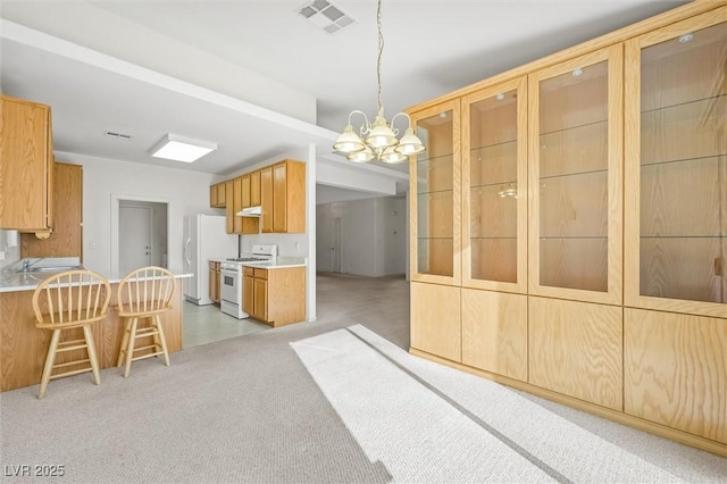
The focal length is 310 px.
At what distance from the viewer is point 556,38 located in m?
2.76

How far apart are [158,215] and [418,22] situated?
8.10m

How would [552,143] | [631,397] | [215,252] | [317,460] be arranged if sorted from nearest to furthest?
1. [317,460]
2. [631,397]
3. [552,143]
4. [215,252]

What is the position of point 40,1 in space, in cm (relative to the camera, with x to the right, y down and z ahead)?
(-241, -179, 234)

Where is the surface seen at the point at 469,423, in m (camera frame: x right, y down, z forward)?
(0.71, 1.21, 2.09)

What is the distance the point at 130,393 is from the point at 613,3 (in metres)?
4.78

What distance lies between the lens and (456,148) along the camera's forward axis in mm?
2945

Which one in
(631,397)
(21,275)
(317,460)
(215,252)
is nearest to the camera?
(317,460)

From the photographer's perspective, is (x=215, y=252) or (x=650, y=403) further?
(x=215, y=252)

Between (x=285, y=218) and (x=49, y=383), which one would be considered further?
(x=285, y=218)

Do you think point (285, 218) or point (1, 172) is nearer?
point (1, 172)

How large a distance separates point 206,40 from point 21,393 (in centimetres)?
337

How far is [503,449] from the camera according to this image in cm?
183

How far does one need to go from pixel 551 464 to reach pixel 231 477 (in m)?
1.71

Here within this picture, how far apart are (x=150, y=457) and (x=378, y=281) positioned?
7738 mm

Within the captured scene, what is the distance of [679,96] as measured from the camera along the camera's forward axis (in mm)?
2066

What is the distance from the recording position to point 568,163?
2.46 metres

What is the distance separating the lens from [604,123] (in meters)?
2.26

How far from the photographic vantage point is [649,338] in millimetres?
2033

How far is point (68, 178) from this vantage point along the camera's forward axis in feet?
15.8

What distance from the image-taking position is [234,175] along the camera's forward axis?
6414 mm

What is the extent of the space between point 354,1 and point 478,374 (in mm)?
3203

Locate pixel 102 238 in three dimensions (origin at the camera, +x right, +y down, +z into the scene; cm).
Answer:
(-454, -7, 547)
